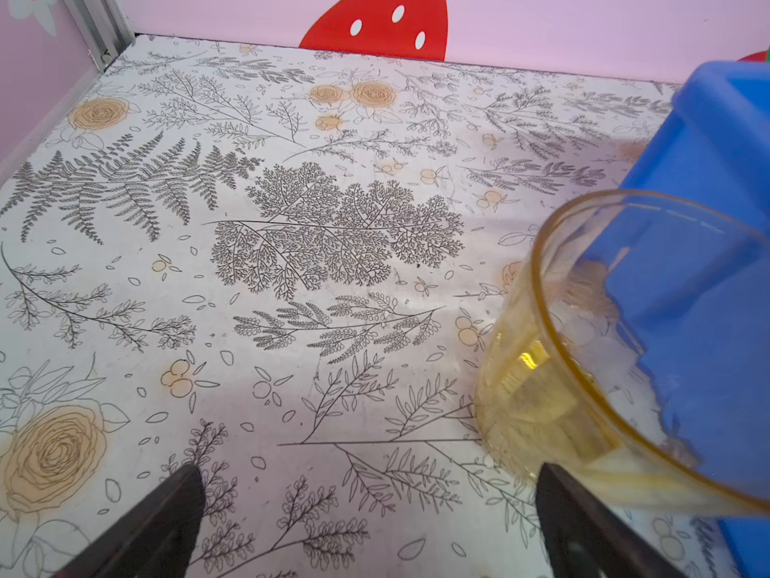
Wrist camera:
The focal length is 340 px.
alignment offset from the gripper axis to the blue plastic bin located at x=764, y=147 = Right 5in, up 3in.
